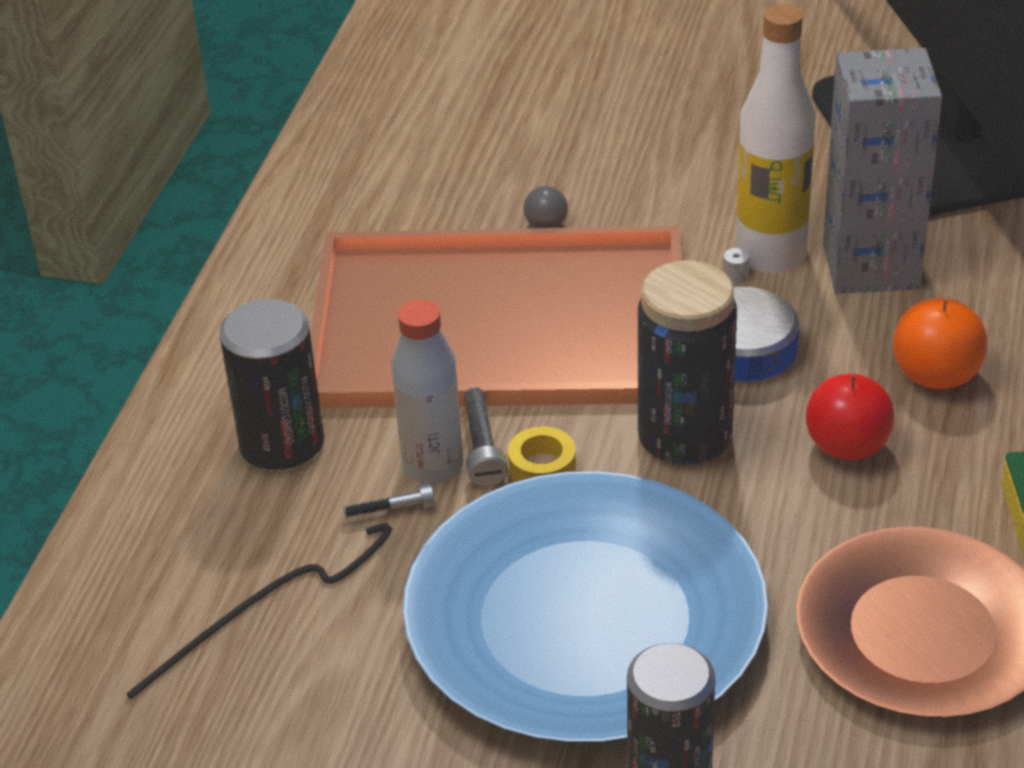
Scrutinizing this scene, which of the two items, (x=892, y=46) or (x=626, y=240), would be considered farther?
(x=892, y=46)

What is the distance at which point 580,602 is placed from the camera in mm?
1473

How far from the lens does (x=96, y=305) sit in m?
3.267

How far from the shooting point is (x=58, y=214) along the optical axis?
322.6cm

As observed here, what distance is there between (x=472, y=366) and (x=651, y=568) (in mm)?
263

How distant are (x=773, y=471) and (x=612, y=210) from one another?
1.148 feet

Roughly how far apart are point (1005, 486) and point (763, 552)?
0.189 m

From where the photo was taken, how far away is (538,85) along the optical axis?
1974mm

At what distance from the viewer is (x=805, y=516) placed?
5.030 ft

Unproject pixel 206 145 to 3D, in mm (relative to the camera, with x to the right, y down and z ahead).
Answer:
(-523, -408, 3583)

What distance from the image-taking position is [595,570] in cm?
149.6

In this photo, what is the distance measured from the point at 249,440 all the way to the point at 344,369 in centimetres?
13.0

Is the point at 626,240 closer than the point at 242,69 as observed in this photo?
Yes

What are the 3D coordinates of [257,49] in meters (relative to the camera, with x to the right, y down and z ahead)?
(-0.463, -0.609, 3.806)

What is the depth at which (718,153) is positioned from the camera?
188.0cm

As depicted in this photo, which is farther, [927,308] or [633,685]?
[927,308]

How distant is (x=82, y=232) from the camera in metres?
3.239
